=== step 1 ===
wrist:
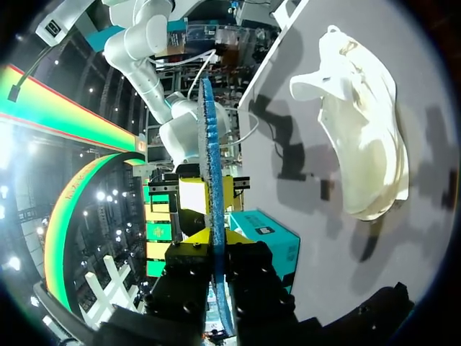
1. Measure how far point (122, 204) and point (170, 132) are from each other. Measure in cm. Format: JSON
{"result_cm": 644.4}
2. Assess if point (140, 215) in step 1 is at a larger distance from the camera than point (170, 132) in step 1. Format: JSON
{"result": true}
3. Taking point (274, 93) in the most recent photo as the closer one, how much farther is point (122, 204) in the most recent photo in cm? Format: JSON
{"result_cm": 463.2}
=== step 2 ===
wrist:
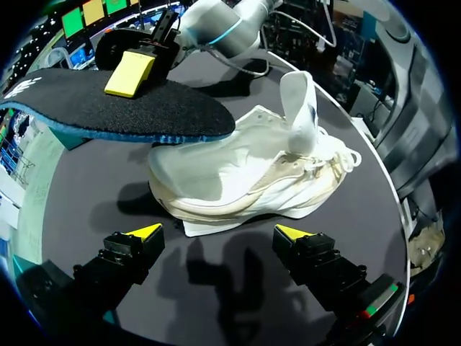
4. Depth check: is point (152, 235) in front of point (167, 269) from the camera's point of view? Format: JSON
{"result": true}
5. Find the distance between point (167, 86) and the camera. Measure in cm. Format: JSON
{"result_cm": 10.1}
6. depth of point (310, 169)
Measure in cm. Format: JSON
{"result_cm": 13.3}
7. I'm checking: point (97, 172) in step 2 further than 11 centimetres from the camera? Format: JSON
{"result": true}
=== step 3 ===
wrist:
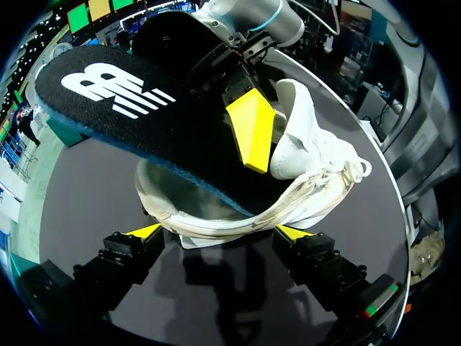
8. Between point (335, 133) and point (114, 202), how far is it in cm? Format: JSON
{"result_cm": 45.2}
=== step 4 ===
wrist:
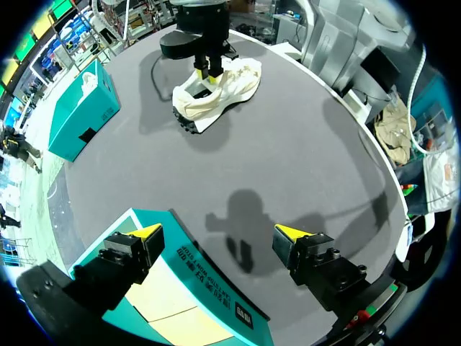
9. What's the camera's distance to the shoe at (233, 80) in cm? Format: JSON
{"result_cm": 30.6}
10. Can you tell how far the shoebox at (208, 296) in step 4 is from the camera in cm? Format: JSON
{"result_cm": 17.2}
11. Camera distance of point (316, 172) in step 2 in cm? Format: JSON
{"result_cm": 15.9}
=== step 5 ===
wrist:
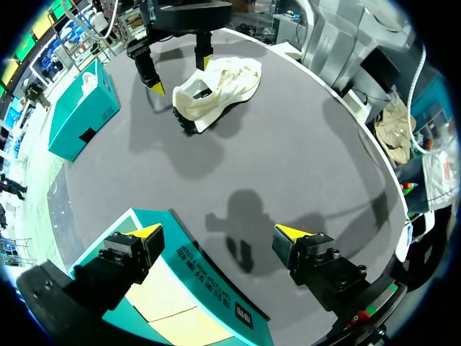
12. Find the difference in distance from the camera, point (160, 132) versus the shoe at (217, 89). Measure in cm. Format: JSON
{"result_cm": 7.6}
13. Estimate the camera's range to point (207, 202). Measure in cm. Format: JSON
{"result_cm": 31.4}
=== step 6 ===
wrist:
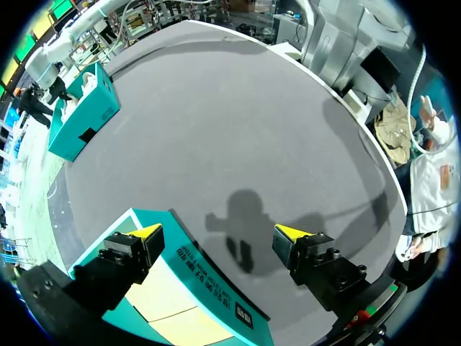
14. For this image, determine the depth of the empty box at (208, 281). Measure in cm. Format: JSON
{"result_cm": 20.9}
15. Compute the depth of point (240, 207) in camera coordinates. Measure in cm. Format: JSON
{"result_cm": 30.8}
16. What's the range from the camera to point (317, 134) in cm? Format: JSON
{"result_cm": 34.5}
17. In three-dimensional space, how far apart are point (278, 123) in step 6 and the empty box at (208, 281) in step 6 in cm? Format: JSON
{"result_cm": 37.9}
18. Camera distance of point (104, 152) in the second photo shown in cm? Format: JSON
{"result_cm": 28.4}
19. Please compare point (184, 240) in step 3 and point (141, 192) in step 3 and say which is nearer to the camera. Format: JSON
{"result": "point (141, 192) in step 3"}
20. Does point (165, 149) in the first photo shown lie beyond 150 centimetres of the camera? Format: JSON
{"result": true}
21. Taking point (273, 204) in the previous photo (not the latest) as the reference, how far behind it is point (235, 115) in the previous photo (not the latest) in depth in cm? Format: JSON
{"result_cm": 6.0}
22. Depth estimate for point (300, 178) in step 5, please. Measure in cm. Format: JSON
{"result_cm": 31.8}
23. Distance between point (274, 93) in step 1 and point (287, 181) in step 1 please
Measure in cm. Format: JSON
{"result_cm": 30.4}
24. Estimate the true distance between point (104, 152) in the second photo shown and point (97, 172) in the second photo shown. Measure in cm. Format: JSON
{"result_cm": 5.9}
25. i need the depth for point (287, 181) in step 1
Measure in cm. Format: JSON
{"result_cm": 44.4}
